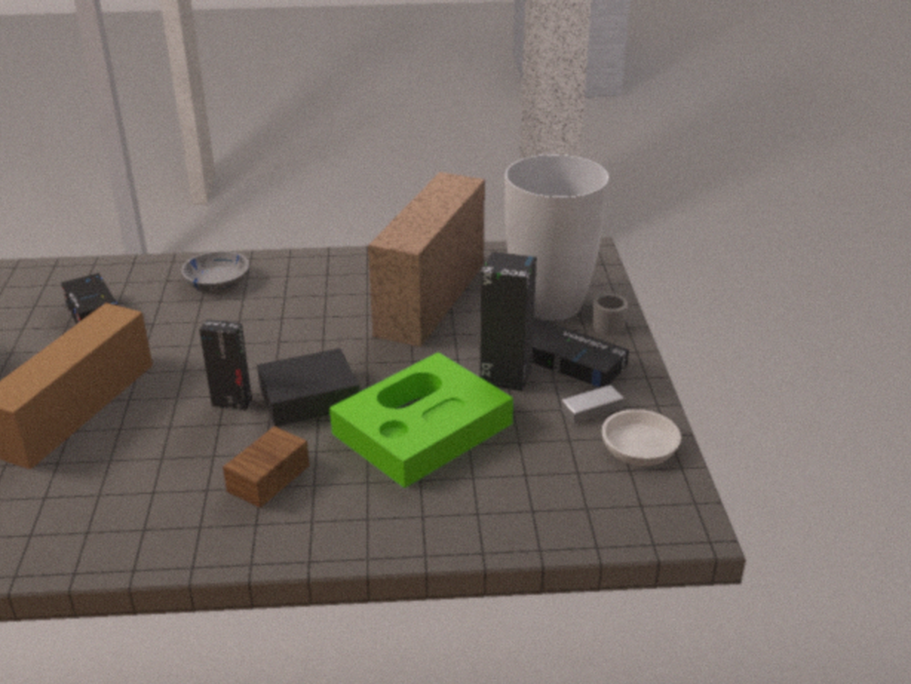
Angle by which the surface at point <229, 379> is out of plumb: 0°
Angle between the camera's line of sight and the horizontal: 33°
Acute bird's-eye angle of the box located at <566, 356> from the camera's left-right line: 34°
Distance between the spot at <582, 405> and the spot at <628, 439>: 5.2 cm
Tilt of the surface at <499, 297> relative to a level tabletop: 90°
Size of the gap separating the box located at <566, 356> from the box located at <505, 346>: 0.9 cm
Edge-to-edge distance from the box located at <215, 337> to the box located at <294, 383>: 1.0 cm
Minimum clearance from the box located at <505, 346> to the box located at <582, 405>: 4.4 cm
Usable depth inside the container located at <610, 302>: 2.4 cm
